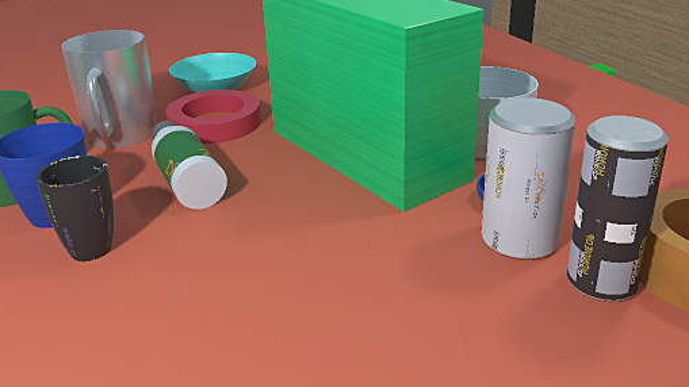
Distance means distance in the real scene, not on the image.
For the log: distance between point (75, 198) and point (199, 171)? 12 centimeters
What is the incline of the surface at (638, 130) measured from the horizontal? 0 degrees
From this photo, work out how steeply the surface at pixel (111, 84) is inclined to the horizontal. 89 degrees
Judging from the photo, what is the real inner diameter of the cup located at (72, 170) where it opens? 5 centimeters
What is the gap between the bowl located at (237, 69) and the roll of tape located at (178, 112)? 1 centimeter
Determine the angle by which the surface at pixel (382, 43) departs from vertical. 0 degrees
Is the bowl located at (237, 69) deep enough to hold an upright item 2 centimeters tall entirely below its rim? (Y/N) Y
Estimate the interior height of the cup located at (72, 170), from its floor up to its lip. 7 centimeters
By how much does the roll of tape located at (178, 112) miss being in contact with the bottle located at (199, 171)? 2 centimeters
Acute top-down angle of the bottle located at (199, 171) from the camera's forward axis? 27 degrees
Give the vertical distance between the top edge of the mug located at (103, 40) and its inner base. 11 centimeters
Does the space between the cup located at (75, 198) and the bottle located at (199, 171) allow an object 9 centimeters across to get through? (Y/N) N
